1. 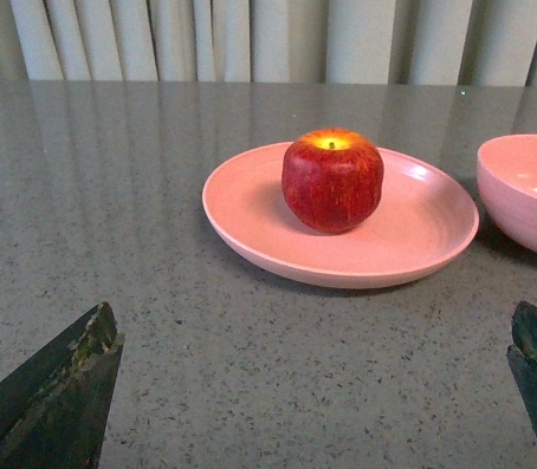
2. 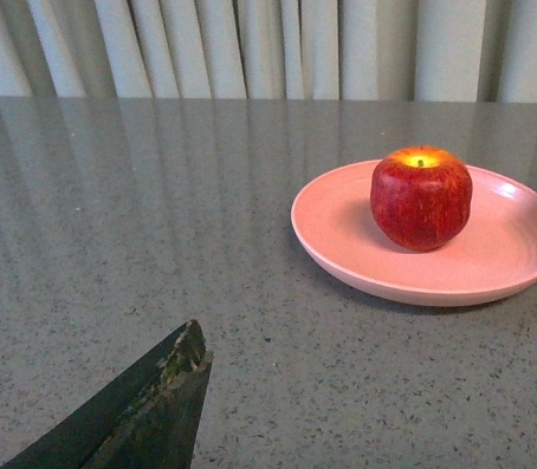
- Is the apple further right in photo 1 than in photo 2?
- no
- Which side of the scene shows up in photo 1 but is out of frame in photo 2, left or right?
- right
